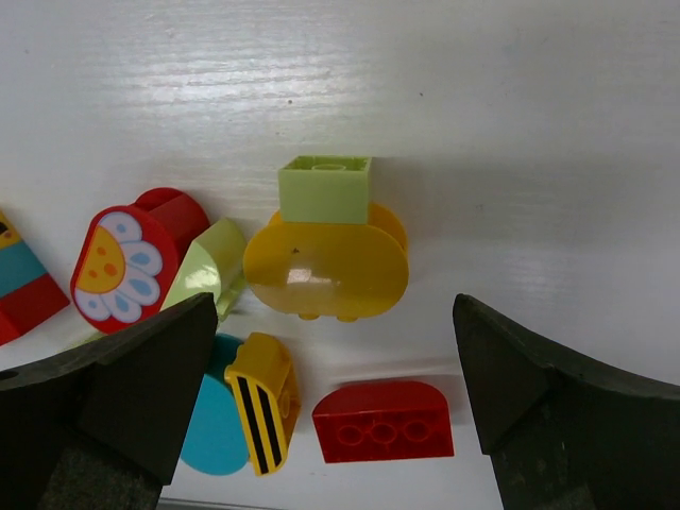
<question>Looking at this image, if the gripper moves 0.01 m forward, will the fingertips travel beyond the small light-green brick located at (326,188)? Answer in JSON.</question>
<answer>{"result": false}</answer>
<question>With respect to the picture, does the small light-green brick located at (326,188) head down or up to reach the yellow rounded brick located at (324,267)? Answer in JSON.</question>
<answer>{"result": "down"}</answer>
<question>In this gripper-camera shot, is the red rounded brick located at (383,420) positioned within 0.04 m of the fingertips, measured point to point? Answer in JSON.</question>
<answer>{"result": false}</answer>
